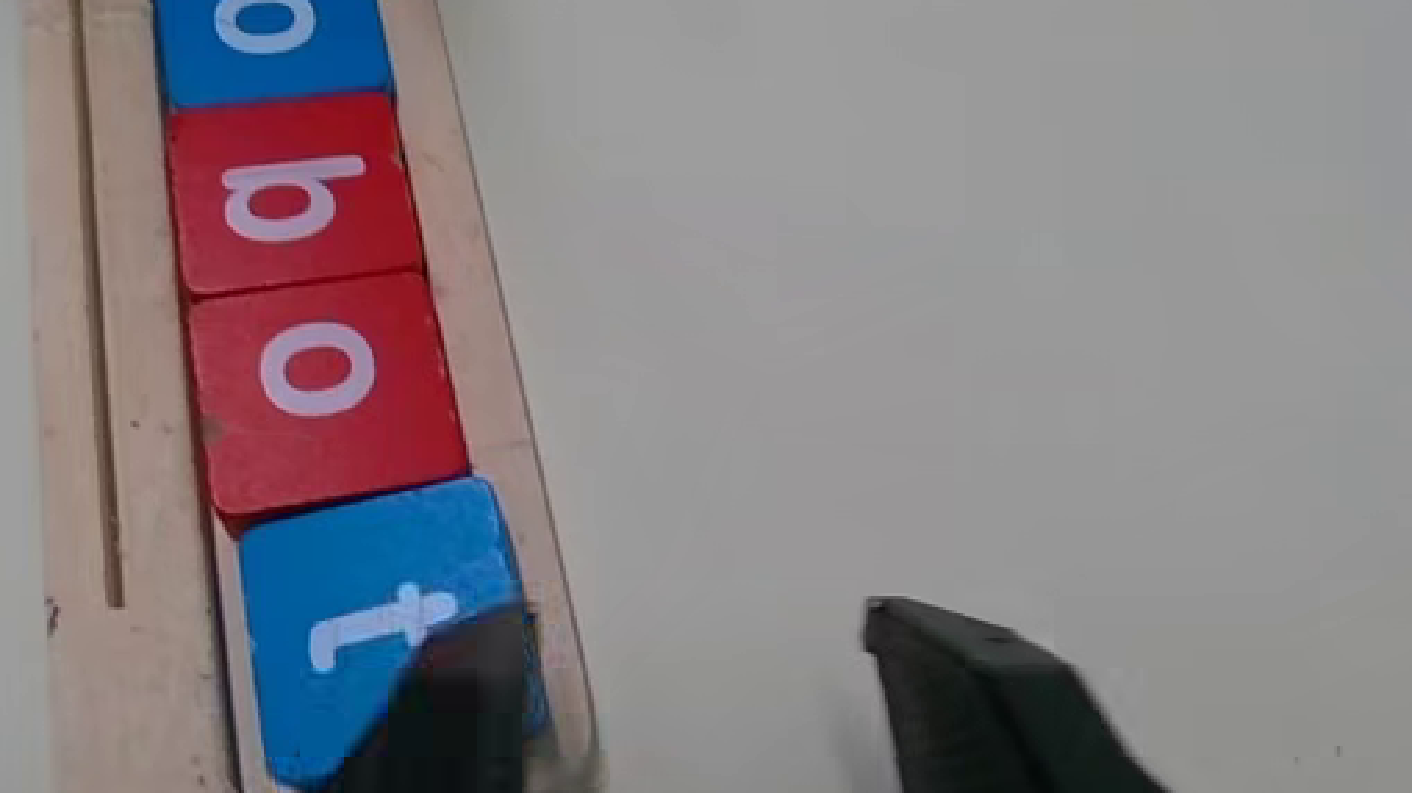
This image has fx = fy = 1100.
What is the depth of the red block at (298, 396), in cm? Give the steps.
Real size ≈ 2.8 cm
Opposite edges: (200, 413), (444, 372)
Size in pixels = √((444 − 200)² + (413 − 372)²) = 247 px
Distance from the camera = focal length × real size ÷ size in pixels = 1100 × 2.8 ÷ 247 = 12.5 cm
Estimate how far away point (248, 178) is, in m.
0.138
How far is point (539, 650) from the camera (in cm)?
12.2
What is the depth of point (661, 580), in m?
0.134
